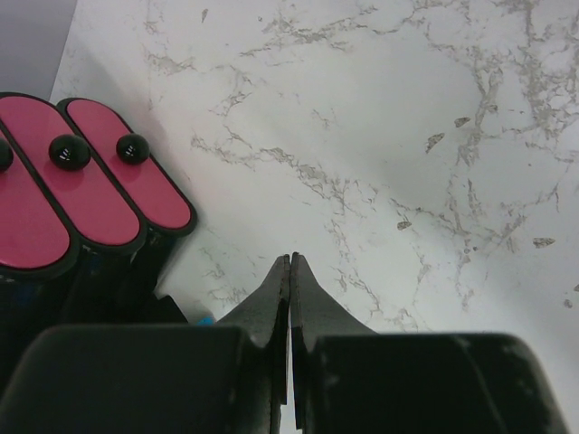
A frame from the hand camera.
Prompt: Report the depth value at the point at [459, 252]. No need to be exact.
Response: Its depth is about 0.24 m.

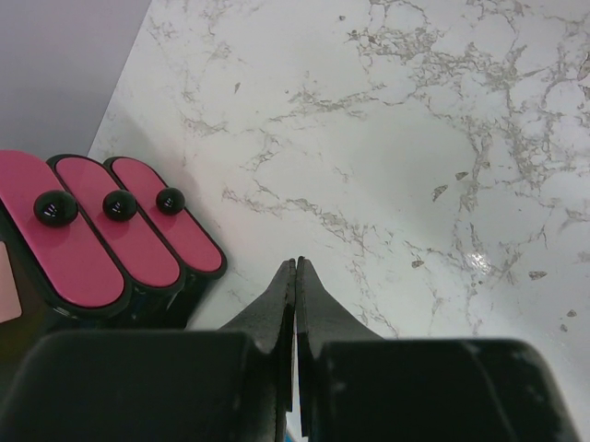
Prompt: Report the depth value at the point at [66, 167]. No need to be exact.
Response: Its depth is about 0.36 m.

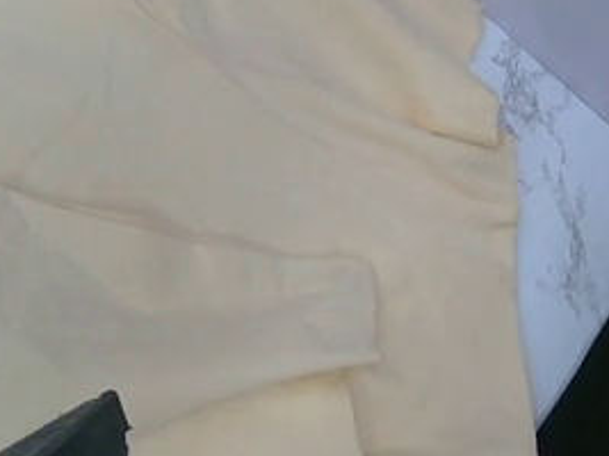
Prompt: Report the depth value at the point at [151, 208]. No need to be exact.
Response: Its depth is about 0.43 m.

